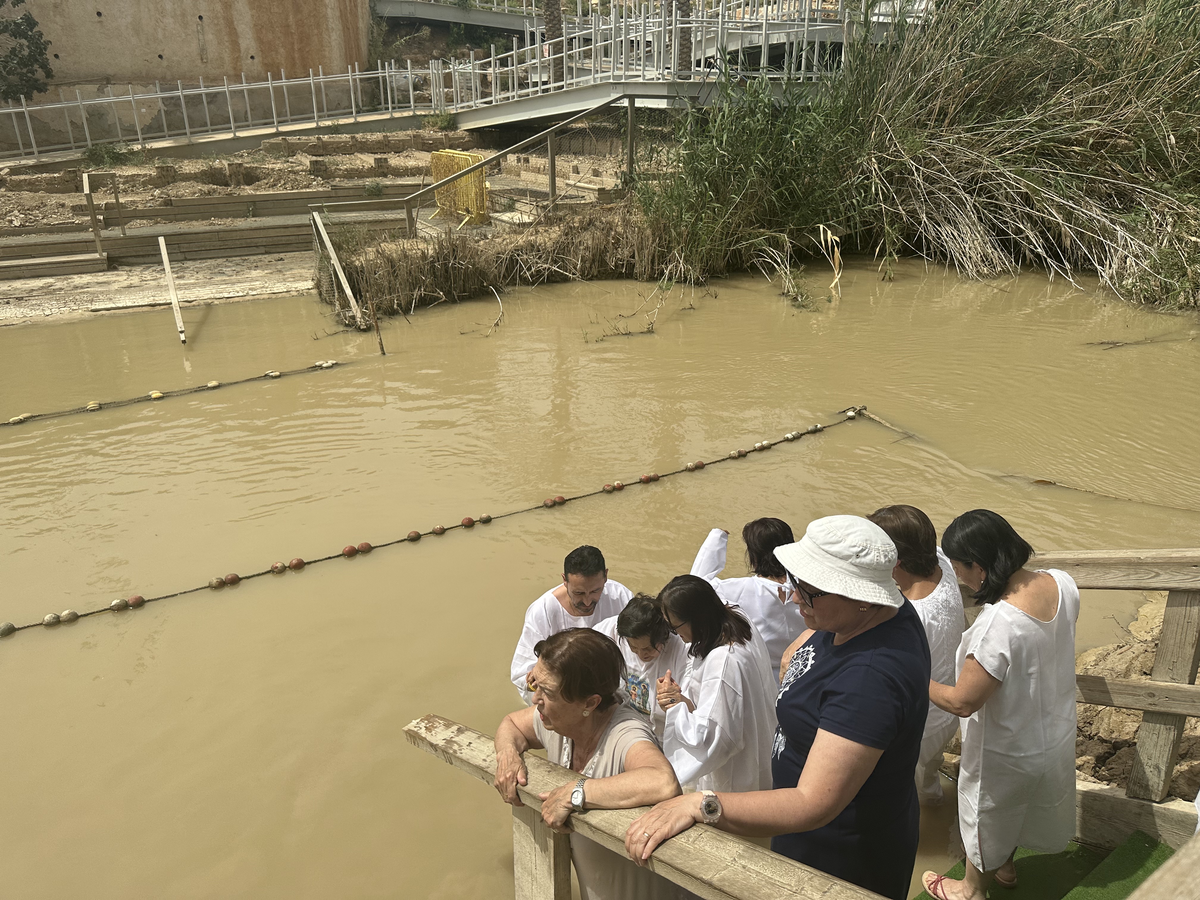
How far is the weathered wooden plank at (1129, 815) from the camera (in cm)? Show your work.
Edges: (1075, 810), (1193, 833)
Real size ≈ 36.0 cm
Apparent size = √((1193 − 1075)² + (833 − 810)²) = 120 px
Focal length ≈ 860 px
Distance = focal length × real size ÷ apparent size = 860 × 36.0 ÷ 120 = 258.0 cm
